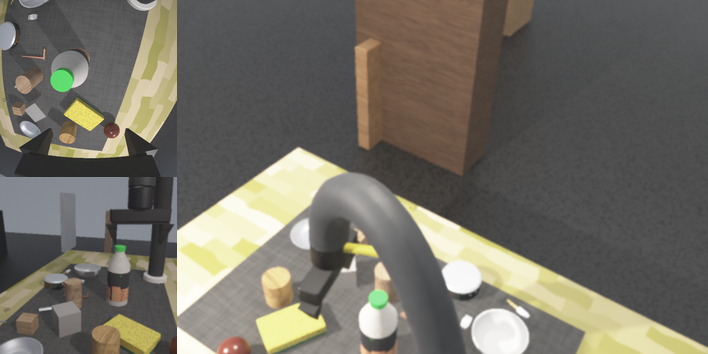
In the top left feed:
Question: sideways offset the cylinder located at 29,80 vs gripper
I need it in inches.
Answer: Measured left/right from the fingertips, the cylinder located at 29,80 sits 5.7 inches left.

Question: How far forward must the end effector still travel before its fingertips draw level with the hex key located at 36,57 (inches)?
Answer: The forward distance from the fingertips along the tool axis to the hex key located at 36,57 is 7.2 inches.

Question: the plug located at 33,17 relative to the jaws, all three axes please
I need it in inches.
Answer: Relative to the gripper's fingertips, the plug located at 33,17 is positioned 6.2 inches left, 8.2 inches up and 7.0 inches forward.

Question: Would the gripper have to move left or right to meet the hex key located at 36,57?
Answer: Compared with the jaws, the hex key located at 36,57 is off to the left.

